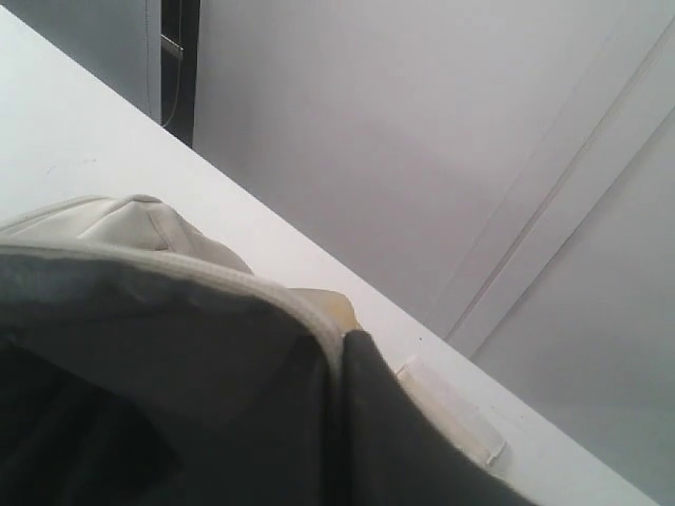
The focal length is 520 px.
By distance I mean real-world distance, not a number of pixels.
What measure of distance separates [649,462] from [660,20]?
0.656 m

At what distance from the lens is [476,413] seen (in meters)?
0.416

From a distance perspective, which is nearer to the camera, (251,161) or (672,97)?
(672,97)

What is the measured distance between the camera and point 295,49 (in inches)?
37.60

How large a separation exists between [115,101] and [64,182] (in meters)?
0.162

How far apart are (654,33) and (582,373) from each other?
514mm

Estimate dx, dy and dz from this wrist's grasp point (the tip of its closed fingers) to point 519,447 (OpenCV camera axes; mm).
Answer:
(142, 136, 284)

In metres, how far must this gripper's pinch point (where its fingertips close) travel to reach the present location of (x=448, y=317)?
0.892

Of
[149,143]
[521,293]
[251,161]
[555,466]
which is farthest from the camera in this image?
[251,161]

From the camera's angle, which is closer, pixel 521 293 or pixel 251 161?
pixel 521 293

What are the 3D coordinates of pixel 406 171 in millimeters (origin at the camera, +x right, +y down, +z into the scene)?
(121, -102, 894)

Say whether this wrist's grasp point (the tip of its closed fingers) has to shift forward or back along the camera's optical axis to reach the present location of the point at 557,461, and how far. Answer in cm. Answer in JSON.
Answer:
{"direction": "forward", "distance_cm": 28.3}

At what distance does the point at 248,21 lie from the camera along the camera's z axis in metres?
1.014

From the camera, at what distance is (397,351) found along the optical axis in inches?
17.53

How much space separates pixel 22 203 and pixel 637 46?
0.665m

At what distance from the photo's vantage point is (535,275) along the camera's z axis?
0.813m

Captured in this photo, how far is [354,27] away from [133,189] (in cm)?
48.5

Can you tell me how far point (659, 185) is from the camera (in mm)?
651

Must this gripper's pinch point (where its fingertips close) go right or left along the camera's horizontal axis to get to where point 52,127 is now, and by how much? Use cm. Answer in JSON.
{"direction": "left", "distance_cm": 31.3}

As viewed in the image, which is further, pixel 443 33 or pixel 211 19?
pixel 211 19

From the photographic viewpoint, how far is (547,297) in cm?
81.6

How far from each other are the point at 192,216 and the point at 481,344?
640mm

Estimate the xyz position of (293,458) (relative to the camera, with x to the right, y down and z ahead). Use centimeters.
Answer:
(-0.5, 2.9, 6.7)

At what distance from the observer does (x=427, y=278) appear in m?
0.969

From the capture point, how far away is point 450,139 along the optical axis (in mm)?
806

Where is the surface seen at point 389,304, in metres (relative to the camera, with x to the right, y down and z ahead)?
(0.050, 0.069, 0.483)

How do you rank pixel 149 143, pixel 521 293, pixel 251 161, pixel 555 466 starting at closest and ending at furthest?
1. pixel 555 466
2. pixel 149 143
3. pixel 521 293
4. pixel 251 161
